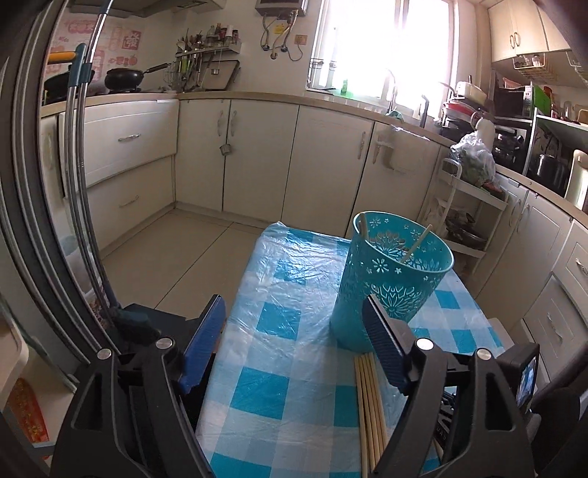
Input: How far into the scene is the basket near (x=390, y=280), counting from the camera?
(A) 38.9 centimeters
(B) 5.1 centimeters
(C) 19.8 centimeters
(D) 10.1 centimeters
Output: C
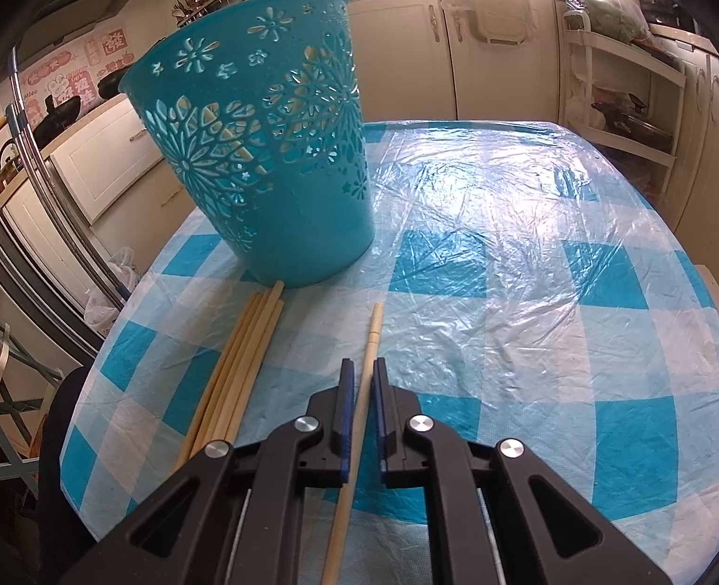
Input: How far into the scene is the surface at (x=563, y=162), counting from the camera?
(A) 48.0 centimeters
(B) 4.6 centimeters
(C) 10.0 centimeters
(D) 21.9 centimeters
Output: D
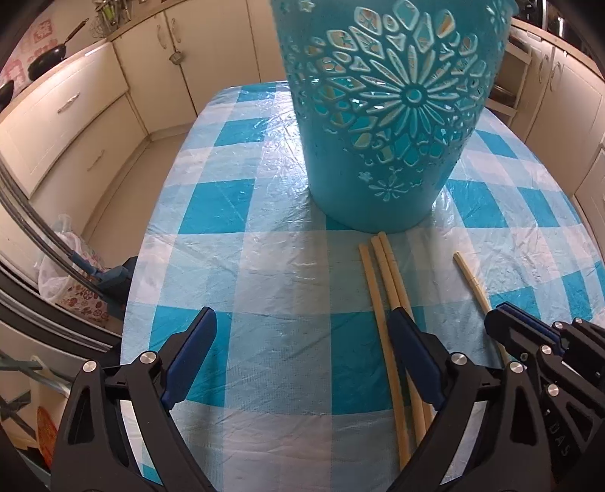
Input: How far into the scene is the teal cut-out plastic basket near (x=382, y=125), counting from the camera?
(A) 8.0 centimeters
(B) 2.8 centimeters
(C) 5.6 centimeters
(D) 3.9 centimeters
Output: A
